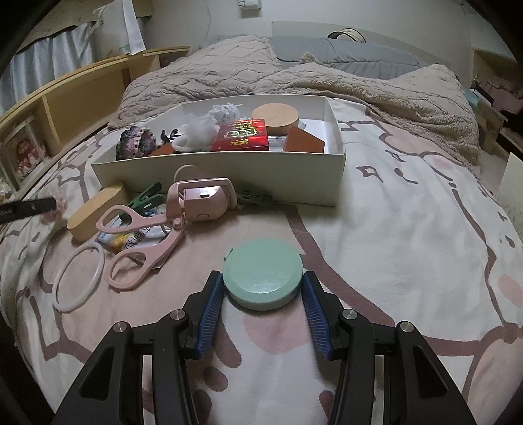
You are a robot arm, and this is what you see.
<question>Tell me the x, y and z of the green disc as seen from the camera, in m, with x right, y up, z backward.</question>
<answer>(-0.001, -0.027, -0.116)</answer>
